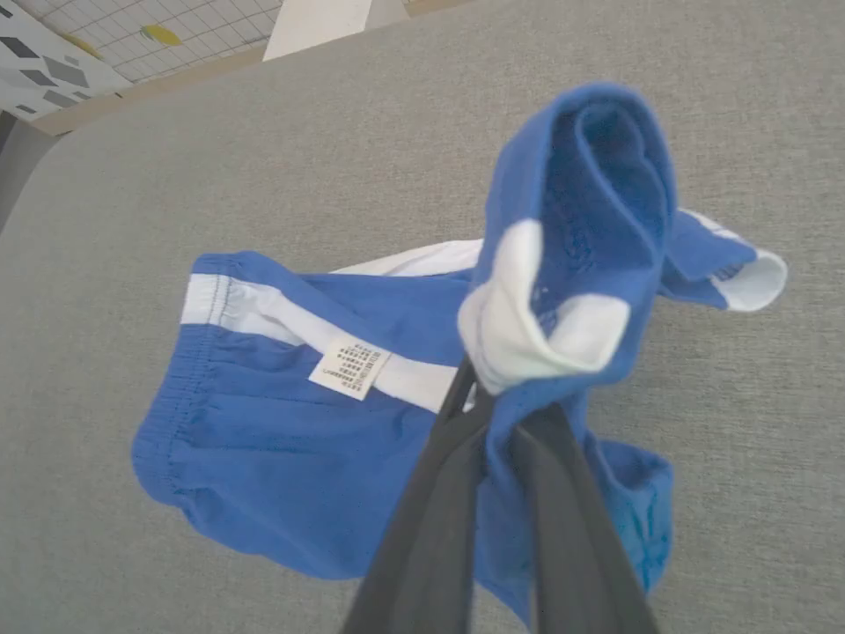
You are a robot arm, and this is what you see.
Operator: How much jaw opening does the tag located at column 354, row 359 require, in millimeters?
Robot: About 25mm
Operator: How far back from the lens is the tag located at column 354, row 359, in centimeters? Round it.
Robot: About 19cm
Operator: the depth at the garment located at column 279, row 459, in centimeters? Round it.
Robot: About 18cm
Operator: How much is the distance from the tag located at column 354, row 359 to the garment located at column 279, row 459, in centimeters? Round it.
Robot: About 5cm
